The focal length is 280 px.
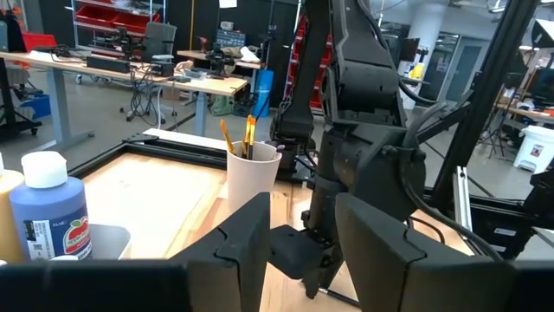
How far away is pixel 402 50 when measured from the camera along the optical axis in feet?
12.383

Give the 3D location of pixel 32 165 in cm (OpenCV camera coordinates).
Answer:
(-19.4, 0.5, 21.7)

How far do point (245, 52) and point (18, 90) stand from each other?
2.451 meters

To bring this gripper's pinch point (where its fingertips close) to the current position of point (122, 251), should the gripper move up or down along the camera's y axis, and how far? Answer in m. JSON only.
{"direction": "down", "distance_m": 0.077}

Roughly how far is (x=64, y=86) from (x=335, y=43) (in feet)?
9.099

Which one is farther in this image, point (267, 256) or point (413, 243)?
point (267, 256)

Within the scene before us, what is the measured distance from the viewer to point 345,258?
0.311 feet

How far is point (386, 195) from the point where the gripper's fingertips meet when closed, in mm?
130

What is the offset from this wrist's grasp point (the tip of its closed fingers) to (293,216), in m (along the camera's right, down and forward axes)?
(0.016, 0.085, 0.399)

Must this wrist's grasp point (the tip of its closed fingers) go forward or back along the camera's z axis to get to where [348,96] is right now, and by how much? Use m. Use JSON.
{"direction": "forward", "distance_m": 0.155}

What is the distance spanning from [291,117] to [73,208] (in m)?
0.404

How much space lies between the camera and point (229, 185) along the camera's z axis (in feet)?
1.439

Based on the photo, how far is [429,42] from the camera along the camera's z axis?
4.569 metres

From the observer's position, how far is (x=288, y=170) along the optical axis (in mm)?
632

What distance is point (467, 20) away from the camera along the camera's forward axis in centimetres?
448.8

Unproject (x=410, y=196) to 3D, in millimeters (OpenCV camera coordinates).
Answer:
(102, 29, 217)

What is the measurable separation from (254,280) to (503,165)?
5069 mm

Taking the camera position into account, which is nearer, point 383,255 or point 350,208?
point 383,255

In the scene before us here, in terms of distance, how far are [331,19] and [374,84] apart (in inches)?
3.99

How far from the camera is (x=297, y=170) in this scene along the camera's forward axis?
2.106 ft

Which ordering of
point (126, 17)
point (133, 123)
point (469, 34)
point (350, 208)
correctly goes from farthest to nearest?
point (469, 34), point (126, 17), point (133, 123), point (350, 208)

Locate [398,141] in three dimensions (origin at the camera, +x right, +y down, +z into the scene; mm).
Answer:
(92, -13, 215)

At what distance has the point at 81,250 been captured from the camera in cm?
25.2

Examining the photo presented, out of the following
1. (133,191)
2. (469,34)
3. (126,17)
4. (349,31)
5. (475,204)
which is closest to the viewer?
(349,31)

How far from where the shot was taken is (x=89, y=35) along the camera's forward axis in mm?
4268

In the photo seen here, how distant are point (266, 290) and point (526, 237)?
63.9cm

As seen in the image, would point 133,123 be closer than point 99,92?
Yes
